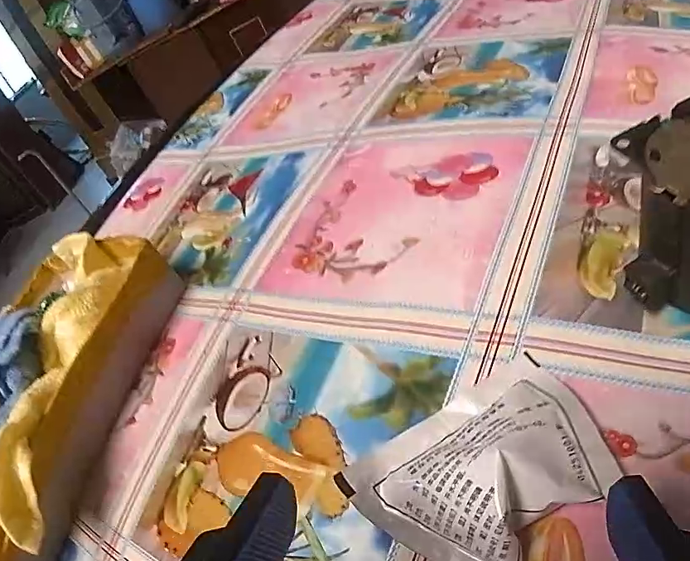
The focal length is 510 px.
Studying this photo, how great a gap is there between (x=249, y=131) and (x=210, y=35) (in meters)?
1.170

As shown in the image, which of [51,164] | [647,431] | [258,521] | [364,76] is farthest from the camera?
[51,164]

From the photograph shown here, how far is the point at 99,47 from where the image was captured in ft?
5.186

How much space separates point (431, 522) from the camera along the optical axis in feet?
0.459

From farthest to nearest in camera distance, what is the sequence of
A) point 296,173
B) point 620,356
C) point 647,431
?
point 296,173
point 620,356
point 647,431

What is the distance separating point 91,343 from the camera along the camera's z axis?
0.245 m

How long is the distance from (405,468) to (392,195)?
160 mm

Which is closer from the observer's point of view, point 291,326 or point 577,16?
point 291,326

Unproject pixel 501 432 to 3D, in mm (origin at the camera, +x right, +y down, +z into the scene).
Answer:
(46, 45, 140)

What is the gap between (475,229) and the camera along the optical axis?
0.229 meters

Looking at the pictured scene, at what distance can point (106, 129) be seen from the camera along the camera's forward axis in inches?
80.36

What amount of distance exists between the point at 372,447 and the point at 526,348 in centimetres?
6.8

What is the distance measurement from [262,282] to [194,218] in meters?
0.122

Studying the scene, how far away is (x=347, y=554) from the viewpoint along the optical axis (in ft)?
0.514

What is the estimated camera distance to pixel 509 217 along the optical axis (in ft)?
0.740

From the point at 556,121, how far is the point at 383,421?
0.192 meters

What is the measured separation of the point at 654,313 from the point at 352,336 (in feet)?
0.409

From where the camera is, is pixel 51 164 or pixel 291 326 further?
pixel 51 164

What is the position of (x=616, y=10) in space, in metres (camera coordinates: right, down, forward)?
(0.209, -0.234, 0.337)

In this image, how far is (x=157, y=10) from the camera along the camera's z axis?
1.452m

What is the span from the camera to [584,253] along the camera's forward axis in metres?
0.194

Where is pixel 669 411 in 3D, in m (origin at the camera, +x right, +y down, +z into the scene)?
(0.105, 0.041, 0.138)

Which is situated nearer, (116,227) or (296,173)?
(296,173)
